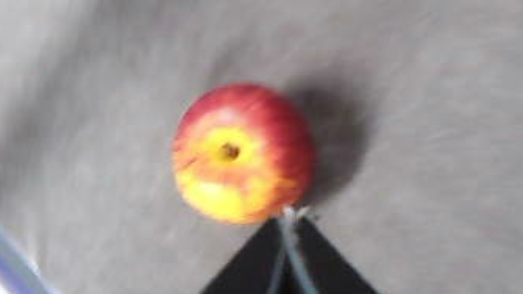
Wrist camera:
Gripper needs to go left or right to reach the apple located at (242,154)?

left

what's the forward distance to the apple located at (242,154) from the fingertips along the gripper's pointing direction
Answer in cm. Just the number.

20.8

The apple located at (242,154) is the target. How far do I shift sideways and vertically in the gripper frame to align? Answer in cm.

left by 2.4 and down by 8.4

